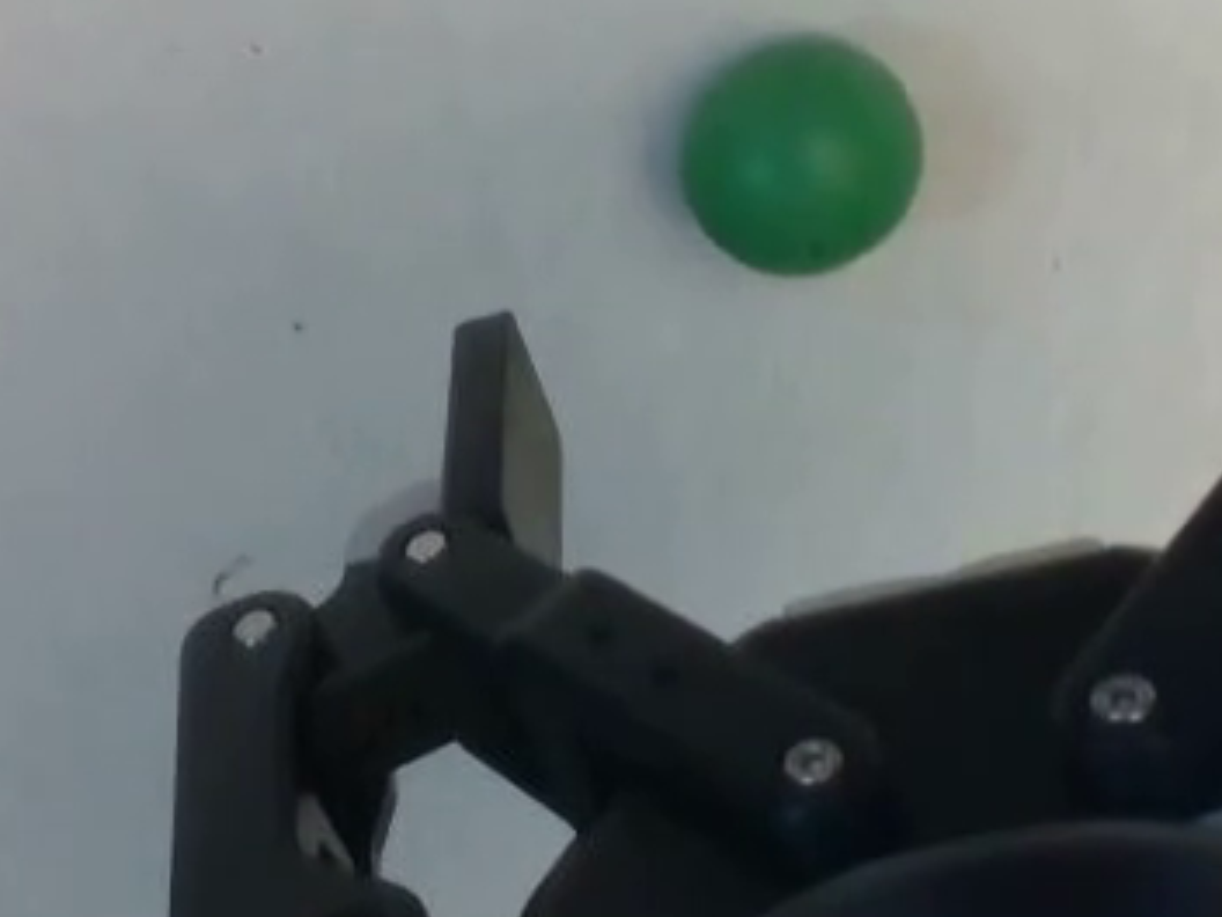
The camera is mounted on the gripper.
**Question:** How much is the width of the small green ball at column 803, row 144? Reply in plain English.
**Answer:** 4.3 centimeters or so.

**Question:** From where this photo was taken, how far away is the small green ball at column 803, row 144? Reply in plain English.
**Answer:** It's about 37.0 centimeters away.

